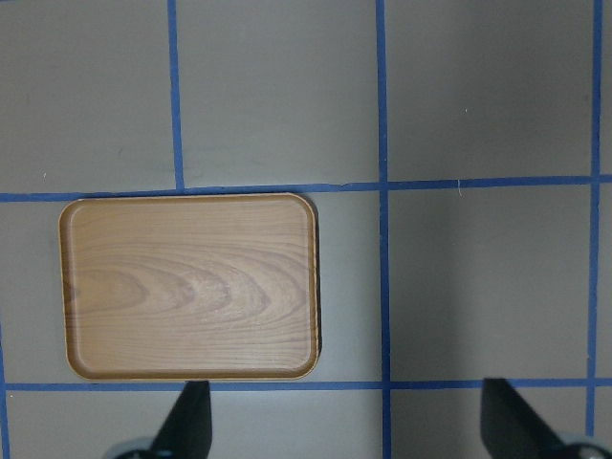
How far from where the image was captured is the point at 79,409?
0.56m

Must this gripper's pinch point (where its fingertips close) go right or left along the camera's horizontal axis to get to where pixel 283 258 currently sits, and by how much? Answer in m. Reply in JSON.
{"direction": "left", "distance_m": 0.044}

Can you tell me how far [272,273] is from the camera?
1.744ft

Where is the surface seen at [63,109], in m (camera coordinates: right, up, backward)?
(-0.297, 0.144, -0.532)

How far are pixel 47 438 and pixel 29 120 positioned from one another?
1.316 ft

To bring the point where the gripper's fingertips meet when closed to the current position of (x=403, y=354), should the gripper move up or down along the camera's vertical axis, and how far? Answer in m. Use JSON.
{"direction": "down", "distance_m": 0.093}

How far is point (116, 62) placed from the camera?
1.724ft

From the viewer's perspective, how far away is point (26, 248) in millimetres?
545

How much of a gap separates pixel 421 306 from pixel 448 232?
0.306ft

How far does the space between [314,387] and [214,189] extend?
269 mm

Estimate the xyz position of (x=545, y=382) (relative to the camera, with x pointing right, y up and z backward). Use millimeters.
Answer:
(281, -183, -526)

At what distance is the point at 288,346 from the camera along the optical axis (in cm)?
53.6

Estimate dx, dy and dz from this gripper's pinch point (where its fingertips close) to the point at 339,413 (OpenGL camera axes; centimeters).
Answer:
(2.5, -16.8, -38.0)

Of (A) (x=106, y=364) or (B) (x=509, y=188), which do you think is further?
(A) (x=106, y=364)

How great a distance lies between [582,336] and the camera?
52.0 cm

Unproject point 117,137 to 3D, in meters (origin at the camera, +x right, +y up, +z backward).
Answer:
(-0.232, 0.110, -0.531)

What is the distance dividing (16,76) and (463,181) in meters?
0.55

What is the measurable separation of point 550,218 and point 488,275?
97mm

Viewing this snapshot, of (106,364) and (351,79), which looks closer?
(351,79)

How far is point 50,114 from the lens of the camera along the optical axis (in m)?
0.53

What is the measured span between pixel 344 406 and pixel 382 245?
0.20 m

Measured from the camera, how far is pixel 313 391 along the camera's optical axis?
0.54 metres

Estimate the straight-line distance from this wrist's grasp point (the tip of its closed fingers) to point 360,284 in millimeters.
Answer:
372

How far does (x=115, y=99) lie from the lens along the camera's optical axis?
52.8 centimetres
